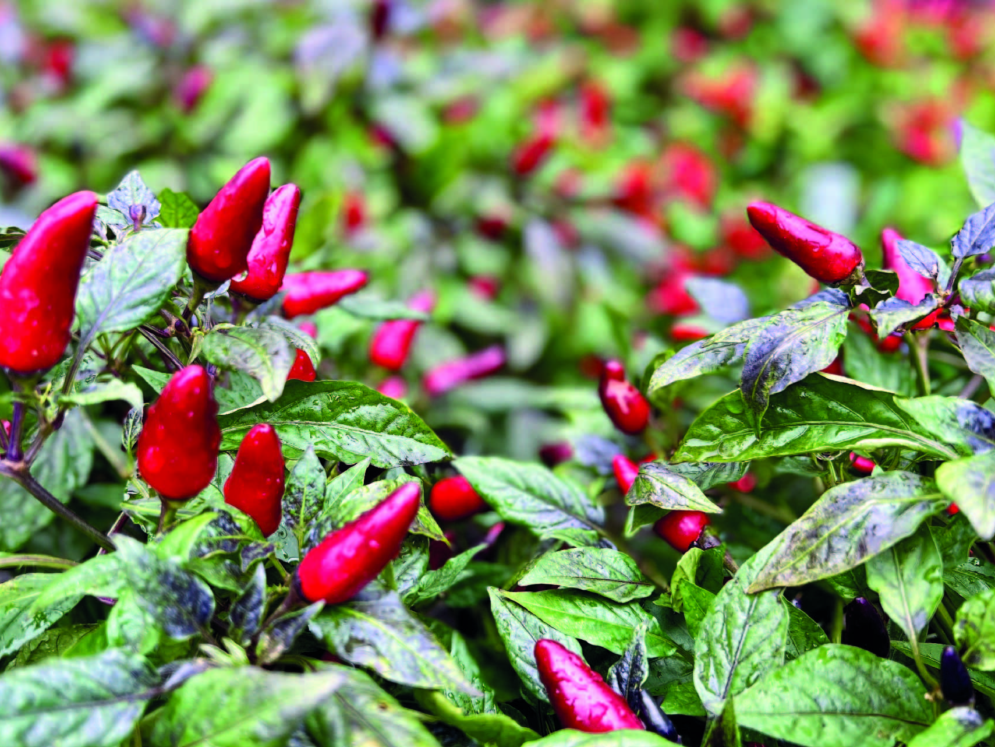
Can you tell me which is farther away, the red chili pepper @ x=41, y=288 or the green leaf @ x=808, y=424? Answer: green leaf
Looking at this picture, how long is the green leaf @ x=808, y=424 (centimetres)? Number only. Answer: 4.6
Sanity check: how long is the red chili pepper @ x=41, y=288 really (centimetres)? Number only. Answer: 2.9
Compute the norm of the vector from the red chili pepper @ x=41, y=288 to the green leaf @ x=808, y=424. Use centimetres. Number only. Answer: 13.0
